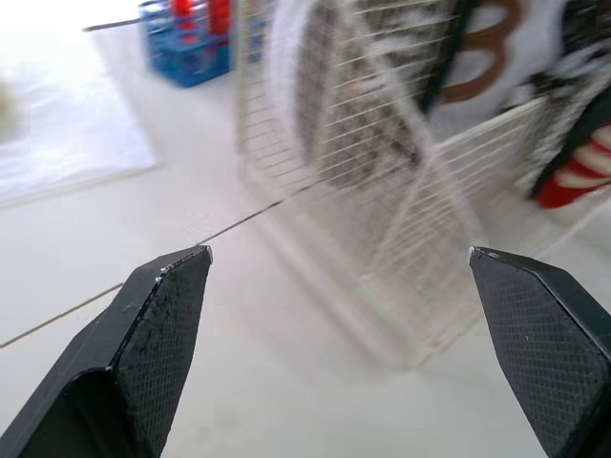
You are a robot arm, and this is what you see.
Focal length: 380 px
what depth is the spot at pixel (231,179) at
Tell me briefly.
The depth is 352 mm.
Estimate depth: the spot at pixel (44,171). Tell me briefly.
That's 323 mm.
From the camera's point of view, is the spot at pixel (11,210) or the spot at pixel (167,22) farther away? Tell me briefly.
The spot at pixel (167,22), by depth.
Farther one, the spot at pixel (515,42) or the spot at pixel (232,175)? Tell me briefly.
The spot at pixel (232,175), by depth.
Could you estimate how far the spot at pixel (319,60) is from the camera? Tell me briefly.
I'd estimate 228 mm.
